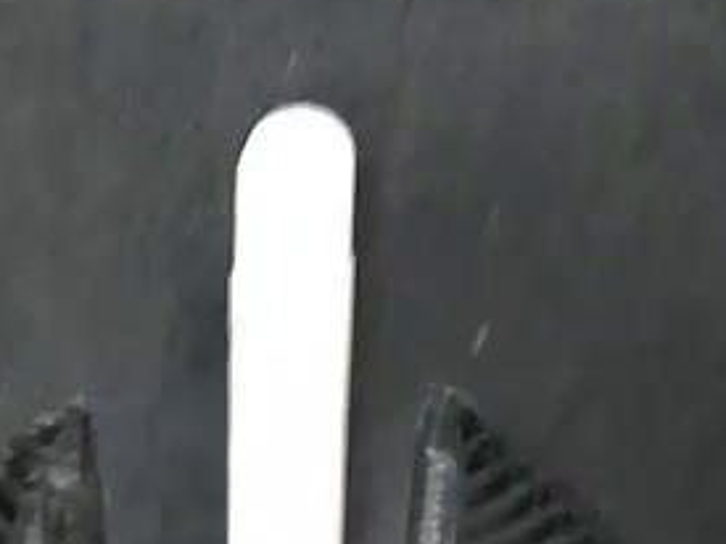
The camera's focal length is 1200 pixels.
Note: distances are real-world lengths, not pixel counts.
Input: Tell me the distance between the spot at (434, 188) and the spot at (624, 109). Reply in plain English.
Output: Measured point to point, the spot at (434, 188) and the spot at (624, 109) are 0.022 meters apart.
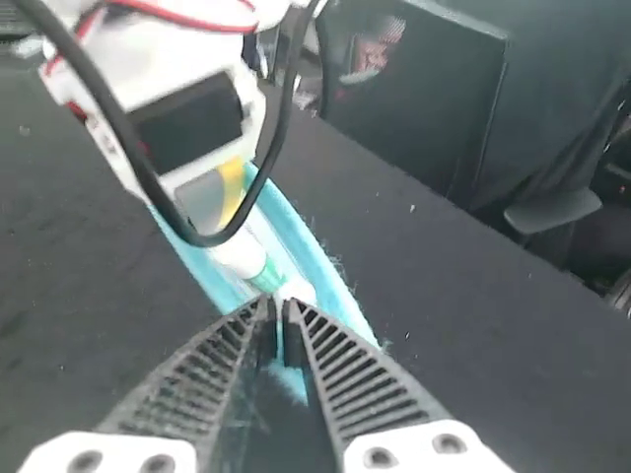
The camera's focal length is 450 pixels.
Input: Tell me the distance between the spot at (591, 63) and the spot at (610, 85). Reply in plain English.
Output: Measured point to point, the spot at (591, 63) and the spot at (610, 85) are 0.056 meters apart.
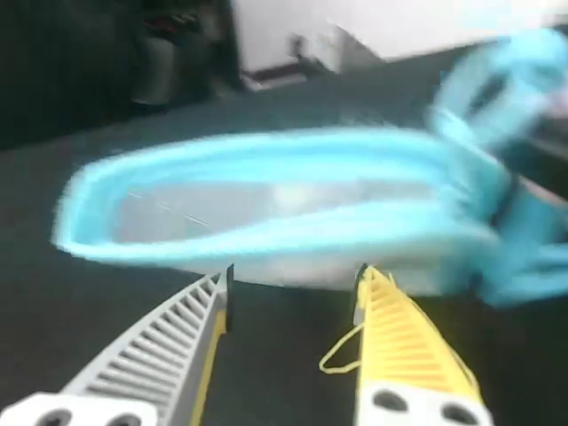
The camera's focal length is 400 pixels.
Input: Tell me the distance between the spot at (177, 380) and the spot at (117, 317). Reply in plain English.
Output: Measured point to point, the spot at (177, 380) and the spot at (117, 317) are 0.256 meters apart.
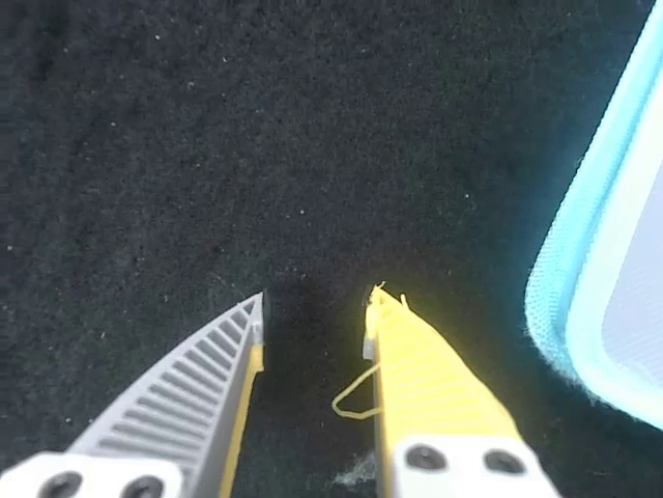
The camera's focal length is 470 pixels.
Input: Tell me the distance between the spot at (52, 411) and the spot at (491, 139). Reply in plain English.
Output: Measured point to point, the spot at (52, 411) and the spot at (491, 139) are 0.149 meters apart.
